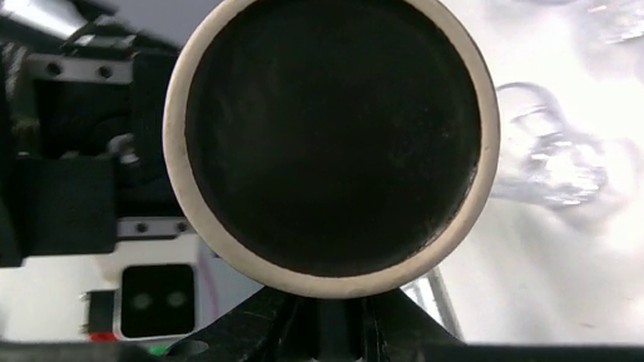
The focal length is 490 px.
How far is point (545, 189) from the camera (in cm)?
41.1
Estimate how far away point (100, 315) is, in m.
0.262
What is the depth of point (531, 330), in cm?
39.7
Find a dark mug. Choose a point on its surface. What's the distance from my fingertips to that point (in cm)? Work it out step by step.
Where the fingertips would meet: at (339, 255), depth: about 14.9 cm
Dark mug: at (331, 127), depth: about 7.8 cm
Ahead = object depth - fingertip depth = 7.8 - 14.9 = -7.1 cm
Right of the fingertips: about 0.1 cm
Down from the fingertips: about -2.9 cm
Straight-line distance = sqrt(ahead^2 + right^2 + down^2) = sqrt((-7.1)^2 + 0.1^2 + (-2.9)^2) = 7.7 cm
